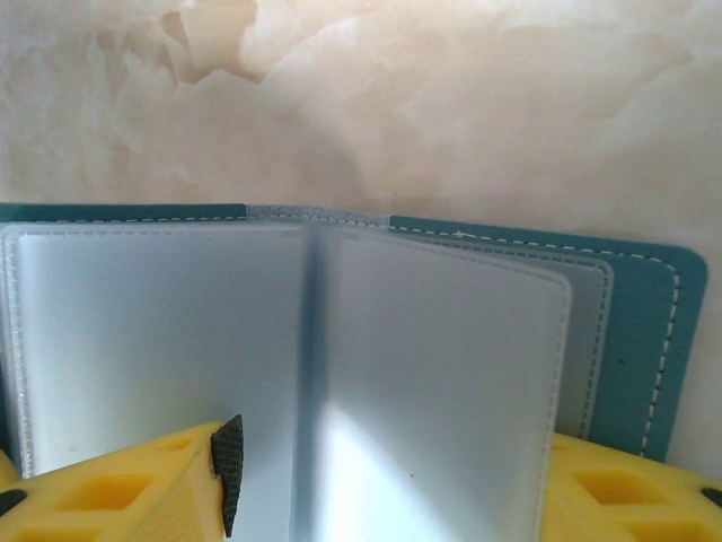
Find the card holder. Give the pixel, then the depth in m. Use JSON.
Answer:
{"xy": [660, 339], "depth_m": 0.077}

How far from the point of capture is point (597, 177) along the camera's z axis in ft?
0.264

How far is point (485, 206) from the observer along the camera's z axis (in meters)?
0.092

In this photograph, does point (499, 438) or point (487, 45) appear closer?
point (499, 438)

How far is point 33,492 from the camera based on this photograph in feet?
0.208

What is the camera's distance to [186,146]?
137 mm

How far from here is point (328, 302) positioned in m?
0.098

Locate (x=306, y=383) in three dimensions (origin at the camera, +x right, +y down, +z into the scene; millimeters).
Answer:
(-13, 25, 105)

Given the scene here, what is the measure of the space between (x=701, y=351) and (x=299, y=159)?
9.5 cm

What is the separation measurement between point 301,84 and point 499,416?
0.090 metres

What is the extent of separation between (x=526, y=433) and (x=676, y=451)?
39 mm

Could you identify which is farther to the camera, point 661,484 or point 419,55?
point 419,55

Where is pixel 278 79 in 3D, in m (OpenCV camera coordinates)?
(-0.022, -0.051, 0.115)

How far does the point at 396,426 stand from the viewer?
8.3cm

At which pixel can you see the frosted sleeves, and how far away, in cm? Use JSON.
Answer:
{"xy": [440, 373], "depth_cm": 7.4}

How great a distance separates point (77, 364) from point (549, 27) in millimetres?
106

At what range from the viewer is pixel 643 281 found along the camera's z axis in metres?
0.077

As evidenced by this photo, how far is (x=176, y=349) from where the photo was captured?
0.087 metres

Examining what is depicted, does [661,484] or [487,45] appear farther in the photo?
[487,45]
